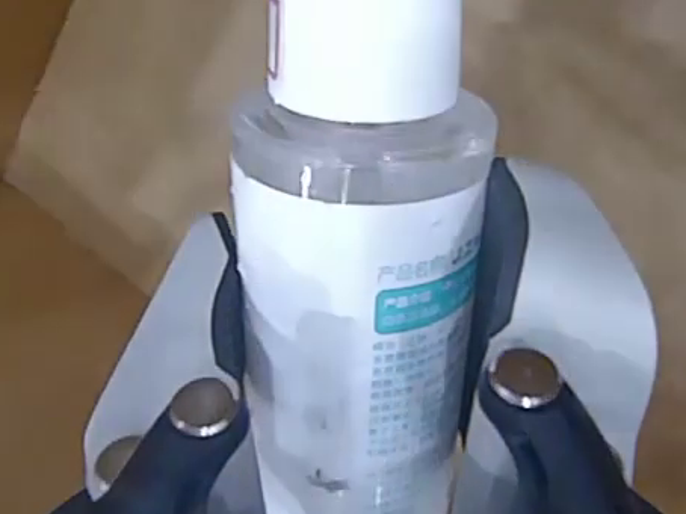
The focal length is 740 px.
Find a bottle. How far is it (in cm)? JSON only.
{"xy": [364, 156], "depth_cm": 9.4}
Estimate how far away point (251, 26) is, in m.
0.20
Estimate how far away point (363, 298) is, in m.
0.10
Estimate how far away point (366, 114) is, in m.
0.10
